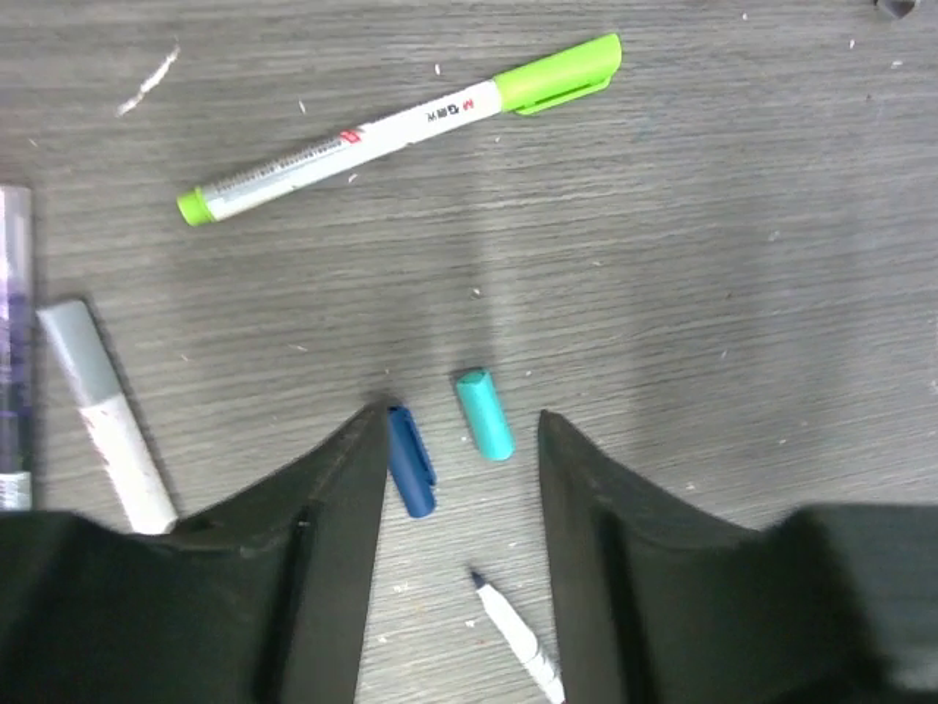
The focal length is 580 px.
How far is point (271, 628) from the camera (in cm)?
6.3
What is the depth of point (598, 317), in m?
0.208
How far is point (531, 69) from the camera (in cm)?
17.4
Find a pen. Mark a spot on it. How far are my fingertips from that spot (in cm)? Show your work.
Where the fingertips would meet: at (460, 419), depth ≈ 14.9 cm
Pen: at (578, 72), depth ≈ 17.6 cm
Ahead = object depth − fingertip depth = 17.6 − 14.9 = 2.7 cm
Right of the fingertips ≈ 3.6 cm
Down from the fingertips ≈ -10.3 cm
Distance = √(ahead² + right² + down²) = √(2.7² + 3.6² + (-10.3)²) = 11.2 cm
